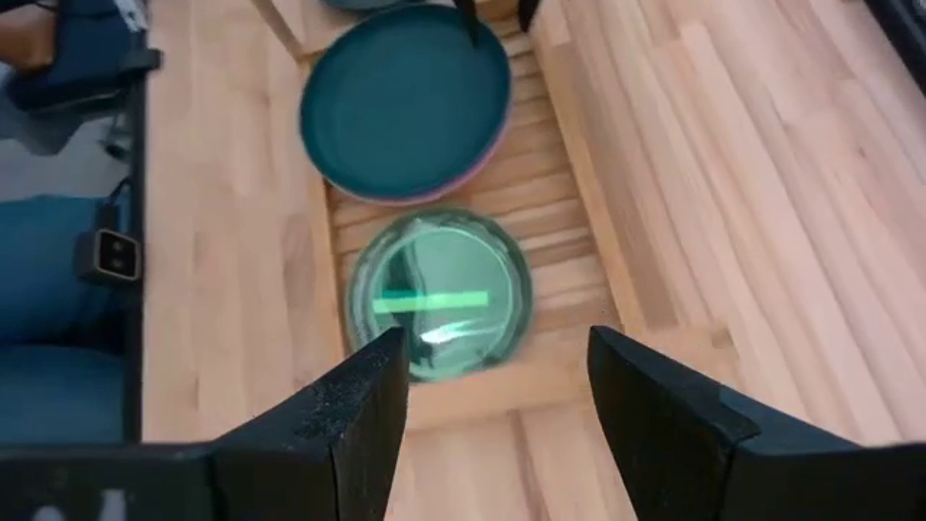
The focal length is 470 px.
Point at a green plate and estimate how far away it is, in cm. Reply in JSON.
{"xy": [442, 275], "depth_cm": 40.3}
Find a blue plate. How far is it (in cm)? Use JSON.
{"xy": [407, 96], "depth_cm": 43.8}
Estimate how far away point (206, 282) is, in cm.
44.7
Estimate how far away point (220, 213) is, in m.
0.468
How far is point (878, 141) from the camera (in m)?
0.385
